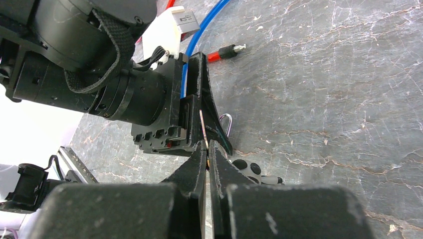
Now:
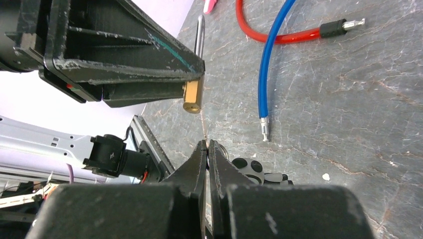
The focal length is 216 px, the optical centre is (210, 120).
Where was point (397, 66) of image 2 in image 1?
[266, 75]
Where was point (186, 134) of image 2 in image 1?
[116, 154]
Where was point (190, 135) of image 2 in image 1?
[120, 153]
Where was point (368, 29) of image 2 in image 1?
[249, 51]
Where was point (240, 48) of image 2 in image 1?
hidden
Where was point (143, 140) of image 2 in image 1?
[71, 169]
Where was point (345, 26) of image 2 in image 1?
[234, 49]
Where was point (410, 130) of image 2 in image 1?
[275, 116]
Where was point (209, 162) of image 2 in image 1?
on the gripper
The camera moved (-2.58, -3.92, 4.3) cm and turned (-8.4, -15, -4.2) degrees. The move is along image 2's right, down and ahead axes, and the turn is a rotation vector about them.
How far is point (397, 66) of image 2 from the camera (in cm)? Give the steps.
Same point in image 1: (266, 75)
Lens distortion: small
Corrected for the turn = (266, 75) rotated by (8.4, 15, 4.2) degrees = (342, 40)
Disparity in x = 342 - 397 = -55 px
Pixels from centre = 342 - 210 = 132 px
Depth = (focal length * move right - pixels from centre * move ahead) / disparity = (216 * (-2.58) - 132 * 4.3) / (-55) = (-557.28 - 567.6) / (-55) = -1124.88 / (-55) = 20.5 cm
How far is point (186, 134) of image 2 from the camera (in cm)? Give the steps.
Same point in image 1: (116, 154)
Lens distortion: small
Corrected for the turn = (116, 154) rotated by (8.4, 15, 4.2) degrees = (177, 116)
Disparity in y = 116 - 134 = -18 px
Pixels from centre = 116 - 120 = -4 px
Depth = (focal length * move down - pixels from centre * move ahead) / disparity = (216 * (-3.92) - (-4) * 4.3) / (-18) = (-846.72 - (-17.2)) / (-18) = -829.52 / (-18) = 46.1 cm
